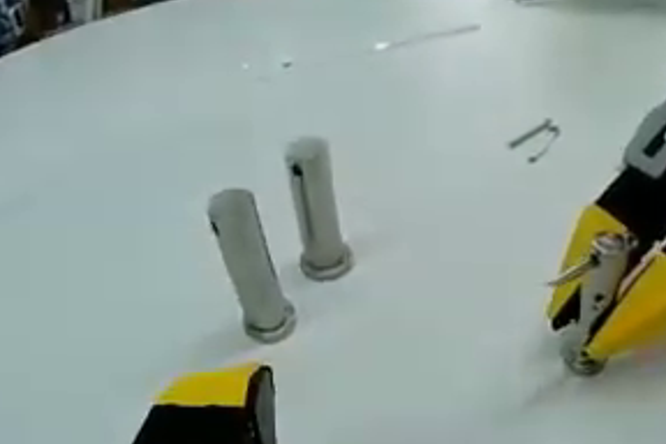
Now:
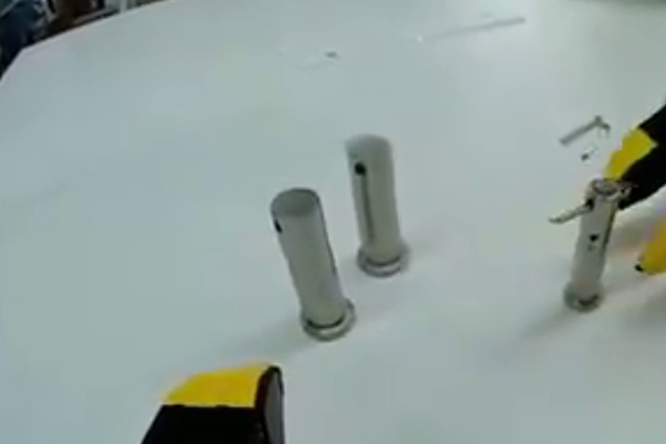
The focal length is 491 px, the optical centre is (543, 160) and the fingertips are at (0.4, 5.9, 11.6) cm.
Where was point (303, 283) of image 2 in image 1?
[243, 286]
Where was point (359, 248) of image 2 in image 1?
[301, 252]
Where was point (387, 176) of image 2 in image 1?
[325, 178]
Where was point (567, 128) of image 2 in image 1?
[516, 132]
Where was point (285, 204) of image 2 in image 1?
[221, 206]
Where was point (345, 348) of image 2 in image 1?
[290, 350]
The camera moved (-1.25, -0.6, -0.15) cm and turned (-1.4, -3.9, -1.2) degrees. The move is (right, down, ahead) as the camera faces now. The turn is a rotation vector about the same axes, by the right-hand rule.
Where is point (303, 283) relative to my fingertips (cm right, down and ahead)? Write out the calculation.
Match in image 1: (243, 286)
Lens distortion: too large to triangulate
Depth by eye ≈ 17.1 cm
Right of the camera ≈ -9.4 cm
Down from the camera ≈ 4.8 cm
Offset = (right, down, depth) - fingertips = (-9.4, 4.8, 17.1) - (0.4, 5.9, 11.6) = (-9.8, -1.1, 5.5) cm
Between the fingers? no
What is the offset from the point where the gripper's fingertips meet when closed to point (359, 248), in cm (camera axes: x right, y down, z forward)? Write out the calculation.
Match in image 1: (301, 252)
Lens distortion: too large to triangulate
Depth by eye ≈ 22.2 cm
Right of the camera ≈ -8.9 cm
Down from the camera ≈ 4.2 cm
Offset = (right, down, depth) - fingertips = (-8.9, 4.2, 22.2) - (0.4, 5.9, 11.6) = (-9.3, -1.7, 10.6) cm
Between the fingers? no
